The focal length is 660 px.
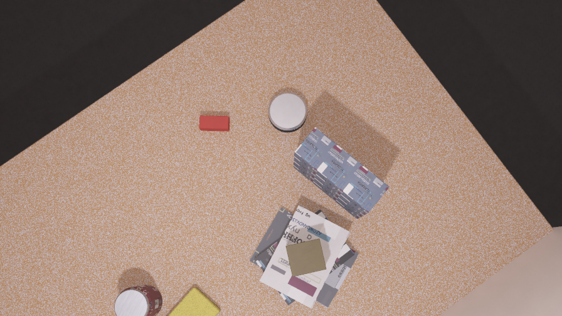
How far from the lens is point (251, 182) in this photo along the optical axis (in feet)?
4.763

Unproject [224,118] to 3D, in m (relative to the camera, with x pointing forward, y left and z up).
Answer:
(1.442, 0.122, 0.085)

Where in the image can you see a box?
(338, 174)

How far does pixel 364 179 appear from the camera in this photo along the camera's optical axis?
4.050 ft

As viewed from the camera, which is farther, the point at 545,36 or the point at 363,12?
the point at 545,36

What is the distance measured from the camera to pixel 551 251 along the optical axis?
1281mm

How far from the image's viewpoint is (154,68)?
1.492m

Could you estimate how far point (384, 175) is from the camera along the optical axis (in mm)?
1452

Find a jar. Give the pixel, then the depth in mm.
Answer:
[138, 301], 1277 mm

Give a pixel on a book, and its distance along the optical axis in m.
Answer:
[297, 233], 1.366 m

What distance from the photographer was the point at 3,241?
1437mm

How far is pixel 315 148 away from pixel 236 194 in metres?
0.278

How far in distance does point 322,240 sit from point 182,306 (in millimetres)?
322

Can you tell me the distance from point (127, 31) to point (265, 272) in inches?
48.68

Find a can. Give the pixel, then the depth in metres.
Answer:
(287,112), 1.439 metres

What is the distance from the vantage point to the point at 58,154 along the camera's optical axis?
4.806 feet

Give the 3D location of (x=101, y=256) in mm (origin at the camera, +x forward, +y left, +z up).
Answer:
(1431, 387, -211)

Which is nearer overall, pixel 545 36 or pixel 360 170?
pixel 360 170

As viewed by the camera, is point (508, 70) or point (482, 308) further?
point (508, 70)

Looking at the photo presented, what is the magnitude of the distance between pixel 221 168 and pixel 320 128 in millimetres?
234

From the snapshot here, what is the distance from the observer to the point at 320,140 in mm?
1246
